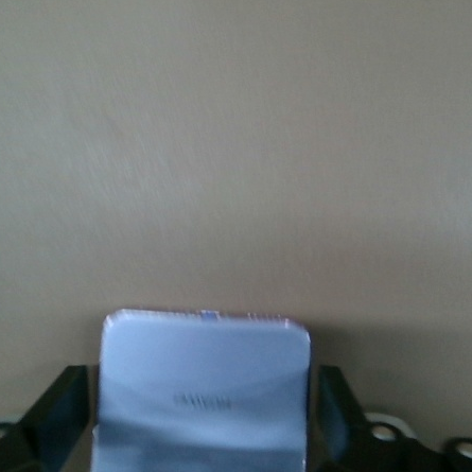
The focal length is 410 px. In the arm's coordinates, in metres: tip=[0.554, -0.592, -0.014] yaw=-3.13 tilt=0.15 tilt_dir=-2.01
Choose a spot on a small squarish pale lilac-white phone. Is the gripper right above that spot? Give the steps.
Small squarish pale lilac-white phone: at (203, 394)
Going straight down, the gripper lands at: (203, 377)
Gap right in the picture ≈ 0.000 m
Gap up in the picture ≈ 0.005 m (measured parallel to the ground, though from here the point appears below the landing spot)
Picture right, in the arm's axes = (cos(yaw), sin(yaw)) = (cos(-3.13), sin(-3.13)) = (-1.000, -0.012)
Picture up, in the arm's axes = (-sin(yaw), cos(yaw)) = (0.012, -1.000)
Move = gap right × picture right + gap up × picture up = 0.000 × (-1.000, -0.012) + 0.005 × (0.012, -1.000) = (0.000, -0.005) m
New position = tip + move = (0.554, -0.592) + (0.000, -0.005) = (0.554, -0.597) m
Distance to move = √(0.000² + (-0.005)²) = 0.005 m
Lined up (within 0.02 m)? 0.005 < 0.02, so yes
